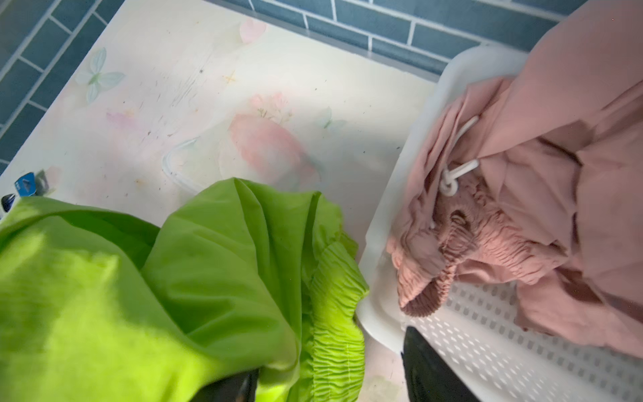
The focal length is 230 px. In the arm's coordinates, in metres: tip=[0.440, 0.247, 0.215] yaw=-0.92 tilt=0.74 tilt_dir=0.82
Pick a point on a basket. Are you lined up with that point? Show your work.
Basket: at (384, 215)
Where the gripper would land if it went straight down: (341, 309)
Offset right in the image ~ 0.037 m
Offset up in the image ~ 0.069 m
Image right, in the arm's axes = (cos(yaw), sin(yaw)) = (cos(-0.92), sin(-0.92)) = (0.606, -0.796)
Image up, in the arm's axes = (-sin(yaw), cos(yaw)) = (0.796, 0.606)
Move = offset right * image right + offset up * image up = 0.037 * (0.606, -0.796) + 0.069 * (0.796, 0.606) = (0.077, 0.012) m
New position = tip + move = (0.440, 0.247) + (0.077, 0.012) = (0.517, 0.259) m
Distance to move = sqrt(0.077**2 + 0.012**2) = 0.078 m
Lined up (within 0.02 m)? 0.078 >= 0.02, so no
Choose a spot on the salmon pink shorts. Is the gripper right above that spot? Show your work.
Salmon pink shorts: at (557, 139)
Where the gripper would land if it went straight down: (341, 309)
Offset right in the image ~ 0.177 m
Offset up in the image ~ 0.122 m
Image right, in the arm's axes = (cos(yaw), sin(yaw)) = (cos(-0.92), sin(-0.92)) = (0.606, -0.796)
Image up, in the arm's axes = (-sin(yaw), cos(yaw)) = (0.796, 0.606)
Move = offset right * image right + offset up * image up = 0.177 * (0.606, -0.796) + 0.122 * (0.796, 0.606) = (0.204, -0.067) m
New position = tip + move = (0.440, 0.247) + (0.204, -0.067) = (0.644, 0.180) m
Distance to move = sqrt(0.204**2 + (-0.067)**2) = 0.215 m
Lined up (within 0.02 m)? 0.215 >= 0.02, so no
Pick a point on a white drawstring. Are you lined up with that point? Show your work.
White drawstring: at (459, 170)
Where the gripper would land if it went straight down: (341, 309)
Offset right in the image ~ 0.104 m
Offset up in the image ~ 0.105 m
Image right, in the arm's axes = (cos(yaw), sin(yaw)) = (cos(-0.92), sin(-0.92)) = (0.606, -0.796)
Image up, in the arm's axes = (-sin(yaw), cos(yaw)) = (0.796, 0.606)
Move = offset right * image right + offset up * image up = 0.104 * (0.606, -0.796) + 0.105 * (0.796, 0.606) = (0.147, -0.019) m
New position = tip + move = (0.440, 0.247) + (0.147, -0.019) = (0.587, 0.228) m
Distance to move = sqrt(0.147**2 + (-0.019)**2) = 0.148 m
Lined up (within 0.02 m)? 0.148 >= 0.02, so no
